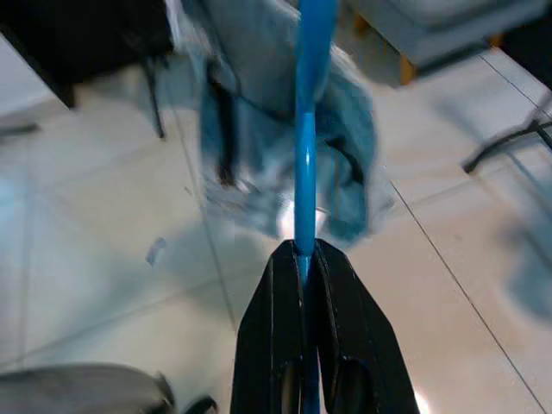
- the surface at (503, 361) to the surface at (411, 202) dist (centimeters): 42
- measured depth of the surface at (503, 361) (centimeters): 77
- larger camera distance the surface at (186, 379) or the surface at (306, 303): surface at (186, 379)
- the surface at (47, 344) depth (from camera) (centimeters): 87
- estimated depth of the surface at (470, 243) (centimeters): 88
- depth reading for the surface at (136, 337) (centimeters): 86
